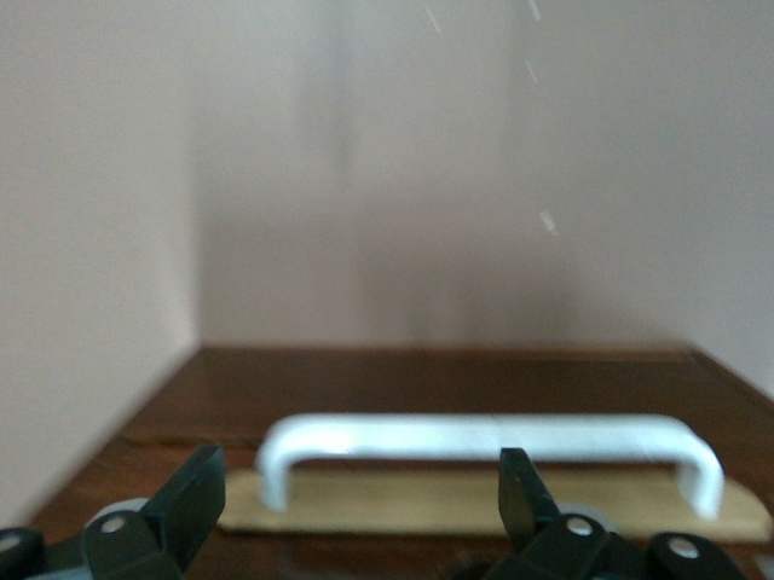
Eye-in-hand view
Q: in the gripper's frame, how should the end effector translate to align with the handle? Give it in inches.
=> right by 1.4, up by 0.5
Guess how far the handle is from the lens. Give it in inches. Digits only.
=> 6.5
